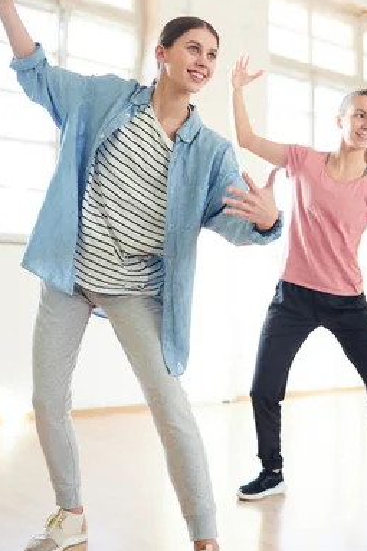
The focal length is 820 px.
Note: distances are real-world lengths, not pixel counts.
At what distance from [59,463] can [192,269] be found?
0.65 m

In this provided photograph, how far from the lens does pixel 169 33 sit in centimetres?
196

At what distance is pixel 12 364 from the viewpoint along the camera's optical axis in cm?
456

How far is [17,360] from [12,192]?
3.18 feet

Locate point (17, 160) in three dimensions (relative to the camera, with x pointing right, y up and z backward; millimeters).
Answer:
(-960, 669, -4776)

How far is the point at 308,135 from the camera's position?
6.32 meters

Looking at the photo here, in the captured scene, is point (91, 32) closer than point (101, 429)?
No

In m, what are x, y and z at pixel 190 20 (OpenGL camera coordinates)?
(0.02, 0.61, -1.95)

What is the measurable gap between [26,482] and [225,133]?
10.1 ft

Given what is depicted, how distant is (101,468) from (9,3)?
6.22ft

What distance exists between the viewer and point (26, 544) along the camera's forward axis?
7.09 ft

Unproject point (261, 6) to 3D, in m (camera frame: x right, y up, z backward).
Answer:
(0.56, 1.93, -5.80)

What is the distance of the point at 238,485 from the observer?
9.82 ft

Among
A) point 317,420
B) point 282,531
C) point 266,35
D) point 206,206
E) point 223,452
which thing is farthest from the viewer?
point 266,35

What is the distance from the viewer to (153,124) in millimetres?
1943

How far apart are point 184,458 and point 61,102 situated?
0.89 metres

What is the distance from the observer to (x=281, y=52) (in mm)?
6179

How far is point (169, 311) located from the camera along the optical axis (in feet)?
6.21

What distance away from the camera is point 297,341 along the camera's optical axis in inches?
108

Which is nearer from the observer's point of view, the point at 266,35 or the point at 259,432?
the point at 259,432

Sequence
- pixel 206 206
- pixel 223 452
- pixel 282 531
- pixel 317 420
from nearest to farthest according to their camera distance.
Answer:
pixel 206 206
pixel 282 531
pixel 223 452
pixel 317 420

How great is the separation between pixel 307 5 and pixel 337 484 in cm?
443

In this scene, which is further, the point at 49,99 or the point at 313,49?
the point at 313,49
